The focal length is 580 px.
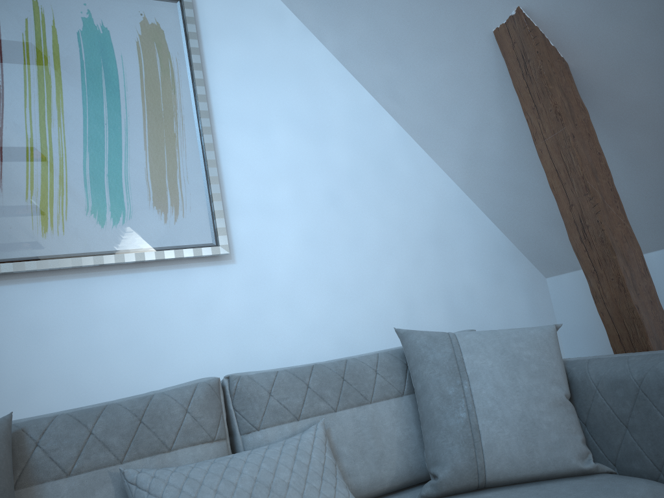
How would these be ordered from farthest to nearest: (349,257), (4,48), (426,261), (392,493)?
(426,261)
(349,257)
(4,48)
(392,493)

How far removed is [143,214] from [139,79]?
1.85 feet

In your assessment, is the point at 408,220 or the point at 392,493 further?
the point at 408,220

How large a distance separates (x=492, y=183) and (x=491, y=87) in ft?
1.78

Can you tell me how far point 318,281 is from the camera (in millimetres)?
2485

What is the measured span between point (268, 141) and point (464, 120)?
2.94ft

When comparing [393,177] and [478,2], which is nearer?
[478,2]

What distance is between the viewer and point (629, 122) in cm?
217

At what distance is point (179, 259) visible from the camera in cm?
224

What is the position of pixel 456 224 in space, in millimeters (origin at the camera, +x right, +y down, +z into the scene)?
(630, -126, 2903)

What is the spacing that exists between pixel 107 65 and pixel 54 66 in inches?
7.5

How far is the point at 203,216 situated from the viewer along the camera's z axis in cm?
229

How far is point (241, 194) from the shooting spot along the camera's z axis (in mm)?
2422

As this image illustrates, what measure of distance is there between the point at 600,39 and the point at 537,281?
1.39 metres

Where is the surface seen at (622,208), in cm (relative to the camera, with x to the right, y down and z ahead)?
(105, -15, 208)

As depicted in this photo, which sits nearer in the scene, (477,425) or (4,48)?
(477,425)

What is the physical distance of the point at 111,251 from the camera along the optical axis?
6.91 ft

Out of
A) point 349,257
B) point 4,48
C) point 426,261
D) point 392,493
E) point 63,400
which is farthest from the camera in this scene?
point 426,261

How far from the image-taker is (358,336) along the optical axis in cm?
251

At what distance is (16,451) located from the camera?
132cm

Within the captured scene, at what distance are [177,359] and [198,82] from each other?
1143mm

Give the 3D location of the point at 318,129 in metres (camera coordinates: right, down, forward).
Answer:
(-0.06, -0.56, 2.67)

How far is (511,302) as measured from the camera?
2.94 meters
